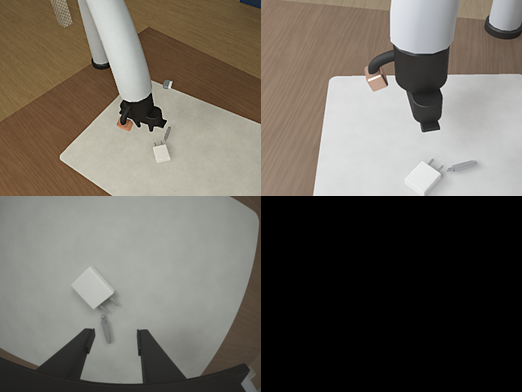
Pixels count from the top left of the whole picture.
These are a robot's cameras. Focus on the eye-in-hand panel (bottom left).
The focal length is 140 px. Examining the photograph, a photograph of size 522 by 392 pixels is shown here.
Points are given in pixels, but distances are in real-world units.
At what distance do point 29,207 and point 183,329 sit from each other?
313mm

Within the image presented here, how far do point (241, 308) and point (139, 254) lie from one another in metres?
0.21

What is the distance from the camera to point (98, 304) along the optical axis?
0.579 feet

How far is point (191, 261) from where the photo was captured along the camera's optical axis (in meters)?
0.17

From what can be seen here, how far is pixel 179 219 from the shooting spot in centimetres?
14.8

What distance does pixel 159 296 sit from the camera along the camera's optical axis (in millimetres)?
187

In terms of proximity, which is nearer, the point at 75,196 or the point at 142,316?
the point at 75,196

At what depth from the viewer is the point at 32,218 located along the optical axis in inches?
5.63

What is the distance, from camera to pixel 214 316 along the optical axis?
199mm

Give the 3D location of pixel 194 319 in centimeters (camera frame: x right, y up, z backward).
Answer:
(10.3, -4.0, -20.1)

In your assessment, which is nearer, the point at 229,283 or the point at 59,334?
the point at 229,283

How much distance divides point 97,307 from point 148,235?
123mm

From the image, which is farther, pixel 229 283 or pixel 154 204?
pixel 229 283

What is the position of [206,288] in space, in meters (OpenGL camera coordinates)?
(0.113, 0.007, -0.181)

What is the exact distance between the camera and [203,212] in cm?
14.1

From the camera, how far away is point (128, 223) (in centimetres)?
15.2

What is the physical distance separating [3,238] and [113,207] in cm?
20.2
